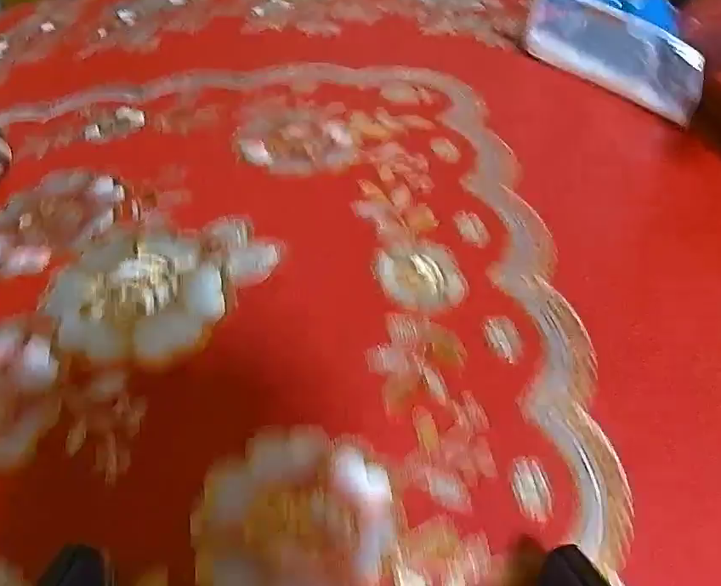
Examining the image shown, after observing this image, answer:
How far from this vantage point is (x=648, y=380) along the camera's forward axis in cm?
14.3

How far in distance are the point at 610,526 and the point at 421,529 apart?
0.05 m

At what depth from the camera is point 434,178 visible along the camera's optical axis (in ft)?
0.63

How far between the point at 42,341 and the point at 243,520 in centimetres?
8.4

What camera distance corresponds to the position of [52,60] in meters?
0.27

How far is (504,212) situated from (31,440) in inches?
6.63

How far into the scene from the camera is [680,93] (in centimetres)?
24.2

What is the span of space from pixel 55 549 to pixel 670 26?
1.159ft

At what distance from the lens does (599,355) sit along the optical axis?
0.483 feet

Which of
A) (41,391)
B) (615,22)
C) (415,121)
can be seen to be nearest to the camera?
(41,391)

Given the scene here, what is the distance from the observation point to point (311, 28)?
280mm

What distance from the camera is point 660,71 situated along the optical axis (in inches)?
9.53

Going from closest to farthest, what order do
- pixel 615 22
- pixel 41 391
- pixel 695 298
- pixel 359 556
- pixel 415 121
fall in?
pixel 359 556, pixel 41 391, pixel 695 298, pixel 415 121, pixel 615 22

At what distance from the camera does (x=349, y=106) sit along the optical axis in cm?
22.1

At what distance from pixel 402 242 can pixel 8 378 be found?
12.9cm

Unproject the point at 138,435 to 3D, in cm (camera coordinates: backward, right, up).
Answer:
(-12.1, -5.7, -3.5)

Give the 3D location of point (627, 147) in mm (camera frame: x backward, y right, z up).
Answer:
(-227, 129, 76)

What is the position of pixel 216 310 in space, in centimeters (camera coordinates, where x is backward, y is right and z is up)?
(-14.7, -4.1, -0.4)

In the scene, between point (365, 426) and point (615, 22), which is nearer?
point (365, 426)

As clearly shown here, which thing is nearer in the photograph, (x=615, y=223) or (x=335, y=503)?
(x=335, y=503)

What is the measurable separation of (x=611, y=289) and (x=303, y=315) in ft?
0.34

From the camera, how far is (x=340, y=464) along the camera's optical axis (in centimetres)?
12.1

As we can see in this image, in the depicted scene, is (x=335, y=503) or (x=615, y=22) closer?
(x=335, y=503)
